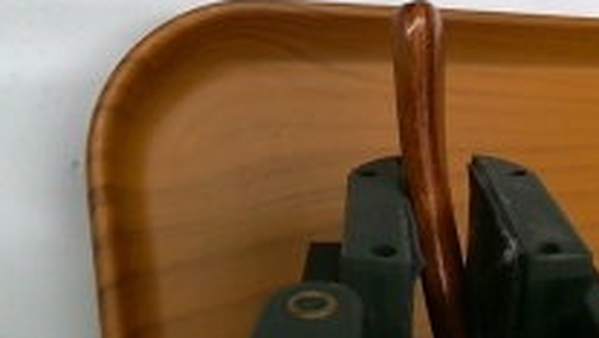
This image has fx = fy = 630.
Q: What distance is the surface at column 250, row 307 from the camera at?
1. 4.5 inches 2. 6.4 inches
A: 1. 4.5 inches
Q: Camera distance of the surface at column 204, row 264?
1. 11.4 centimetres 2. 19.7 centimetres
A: 1. 11.4 centimetres
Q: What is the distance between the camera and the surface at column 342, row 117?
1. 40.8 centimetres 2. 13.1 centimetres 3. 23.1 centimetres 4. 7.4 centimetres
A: 2. 13.1 centimetres
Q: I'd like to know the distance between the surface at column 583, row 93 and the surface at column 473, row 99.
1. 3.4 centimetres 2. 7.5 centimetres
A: 1. 3.4 centimetres
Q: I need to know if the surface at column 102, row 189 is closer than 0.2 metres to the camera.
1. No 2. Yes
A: 2. Yes
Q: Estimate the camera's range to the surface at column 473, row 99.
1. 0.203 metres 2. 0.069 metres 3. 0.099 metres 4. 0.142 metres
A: 4. 0.142 metres
